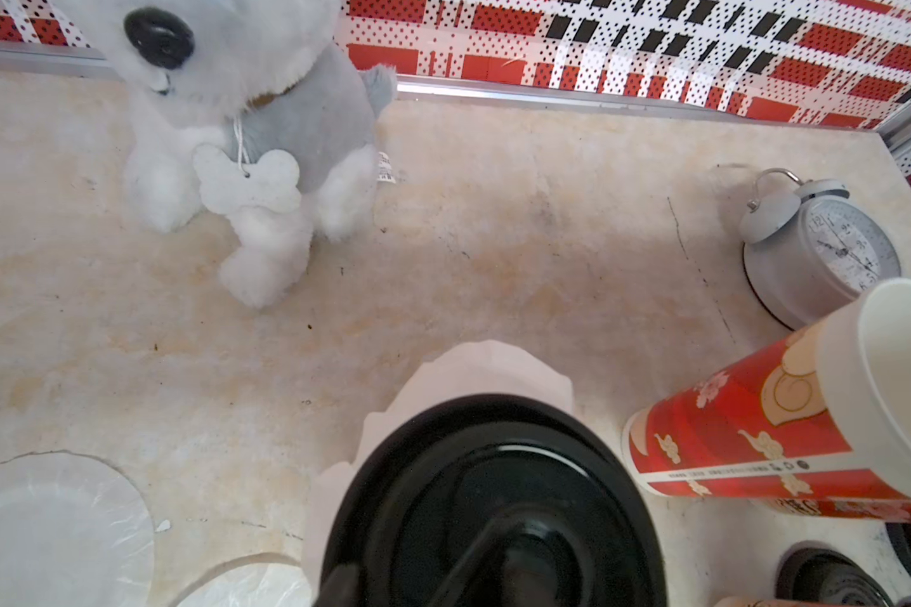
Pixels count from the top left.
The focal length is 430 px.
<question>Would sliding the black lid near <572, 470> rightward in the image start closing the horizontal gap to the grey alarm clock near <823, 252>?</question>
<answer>yes</answer>
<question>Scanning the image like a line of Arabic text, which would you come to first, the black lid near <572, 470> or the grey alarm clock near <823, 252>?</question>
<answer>the grey alarm clock</answer>
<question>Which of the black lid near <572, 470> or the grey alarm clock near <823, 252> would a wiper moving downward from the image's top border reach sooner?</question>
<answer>the grey alarm clock</answer>
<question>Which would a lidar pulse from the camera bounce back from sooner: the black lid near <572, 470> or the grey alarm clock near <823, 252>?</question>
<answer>the black lid</answer>
